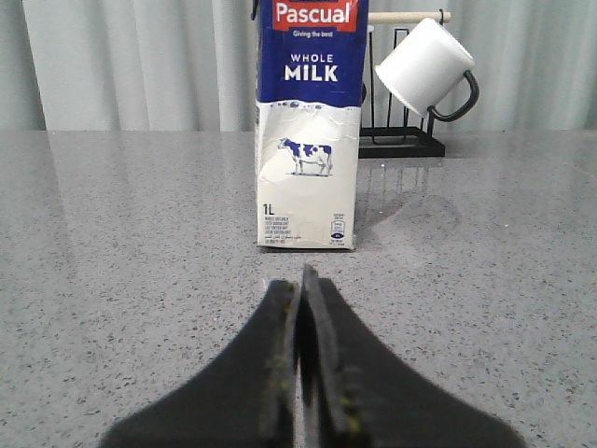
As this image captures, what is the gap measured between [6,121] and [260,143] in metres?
0.656

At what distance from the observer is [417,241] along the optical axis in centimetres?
37.3

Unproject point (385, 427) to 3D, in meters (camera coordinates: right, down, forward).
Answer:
(0.011, 0.029, 0.059)

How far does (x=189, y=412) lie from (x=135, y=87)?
0.774 m

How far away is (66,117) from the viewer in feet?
2.527

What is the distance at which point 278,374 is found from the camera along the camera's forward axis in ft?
0.237

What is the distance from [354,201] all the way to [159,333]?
0.527ft

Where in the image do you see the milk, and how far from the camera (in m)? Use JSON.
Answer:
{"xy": [309, 131], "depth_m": 0.318}

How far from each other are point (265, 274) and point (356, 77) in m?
0.149

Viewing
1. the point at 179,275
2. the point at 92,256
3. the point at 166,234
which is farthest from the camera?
the point at 166,234

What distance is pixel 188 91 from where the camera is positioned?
2.496 feet

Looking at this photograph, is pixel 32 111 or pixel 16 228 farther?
pixel 32 111

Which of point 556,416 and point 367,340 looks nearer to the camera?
point 367,340

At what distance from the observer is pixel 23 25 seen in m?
0.727

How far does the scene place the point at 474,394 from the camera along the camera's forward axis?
8.59 inches

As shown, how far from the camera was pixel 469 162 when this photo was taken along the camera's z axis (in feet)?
1.927

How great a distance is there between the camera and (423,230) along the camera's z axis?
1.287ft

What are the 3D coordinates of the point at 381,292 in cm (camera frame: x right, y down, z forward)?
(5.4, 5.9, 30.0)
